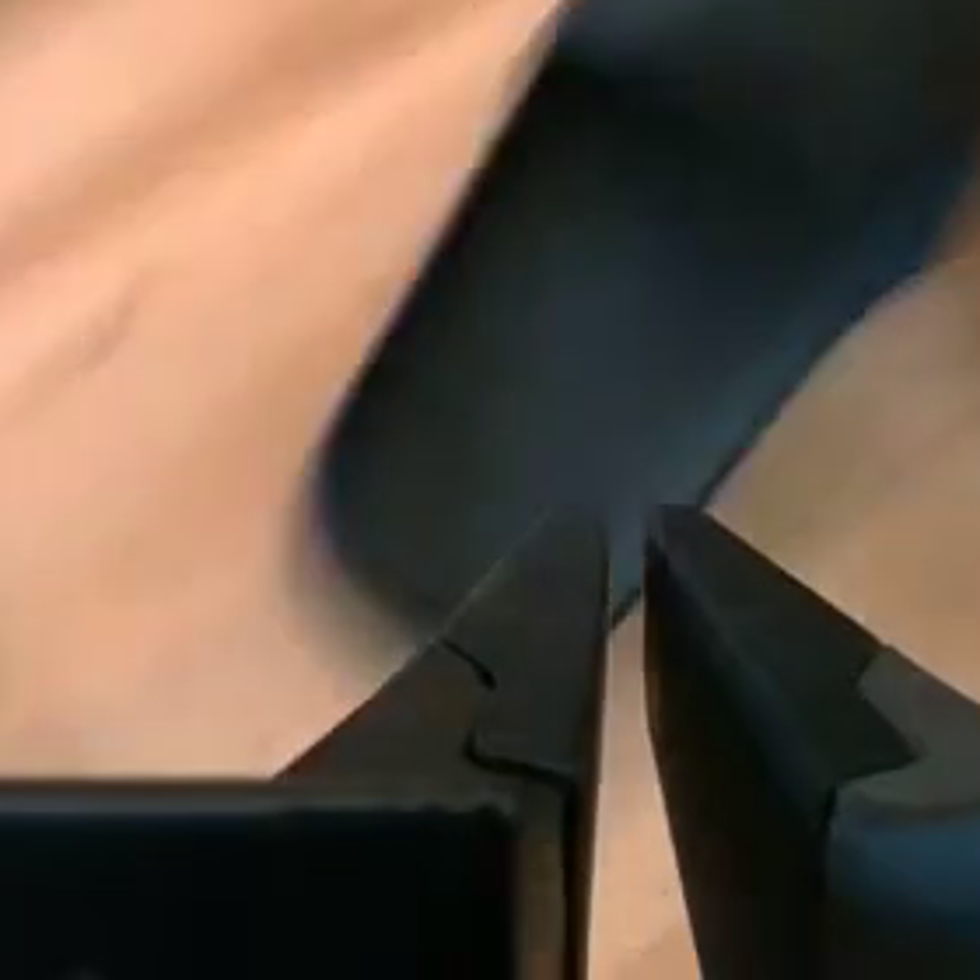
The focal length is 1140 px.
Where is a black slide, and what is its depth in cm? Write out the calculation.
Position in the image: (743, 141)
Edges: (514, 114), (867, 309)
Apparent span = sqrt((867 - 514)**2 + (309 - 114)**2) = 403 px
Real span ~ 10.1 cm
Distance from the camera = focal length * real span / apparent span = 1140 * 10.1 / 403 = 28.6 cm
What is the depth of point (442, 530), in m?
0.272
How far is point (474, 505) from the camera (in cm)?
27.3
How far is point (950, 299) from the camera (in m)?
0.284
